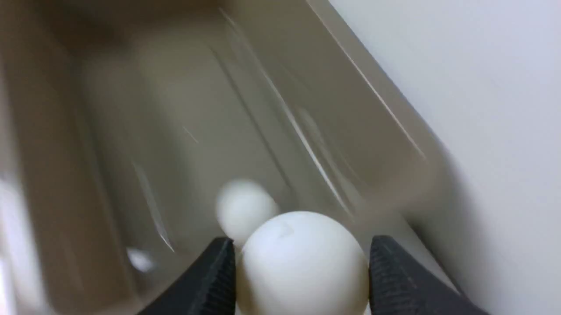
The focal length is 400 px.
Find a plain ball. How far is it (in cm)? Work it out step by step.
Pixel: (303, 266)
Opposite edges: (237, 263), (367, 263)
Size in the image = 367 - 237 = 130 px
True size: about 3.6 cm
Depth = focal length * true size / size in the image = 400 * 3.6 / 130 = 11.1 cm
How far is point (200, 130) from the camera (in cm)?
34.0
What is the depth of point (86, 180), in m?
0.28
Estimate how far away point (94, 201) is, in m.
0.28
